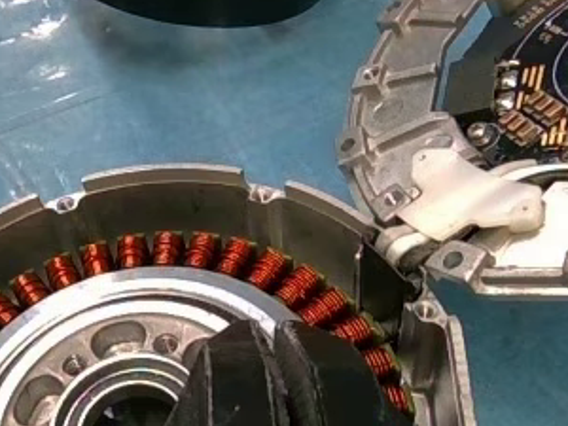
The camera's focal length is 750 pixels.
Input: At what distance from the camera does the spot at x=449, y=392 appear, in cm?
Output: 10.4
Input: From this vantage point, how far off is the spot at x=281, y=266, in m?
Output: 0.127
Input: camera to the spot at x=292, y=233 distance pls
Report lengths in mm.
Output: 131
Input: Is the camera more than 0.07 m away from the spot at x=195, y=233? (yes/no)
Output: yes
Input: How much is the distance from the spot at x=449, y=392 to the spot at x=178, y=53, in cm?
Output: 14.7
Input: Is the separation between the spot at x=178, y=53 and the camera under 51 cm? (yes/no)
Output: yes
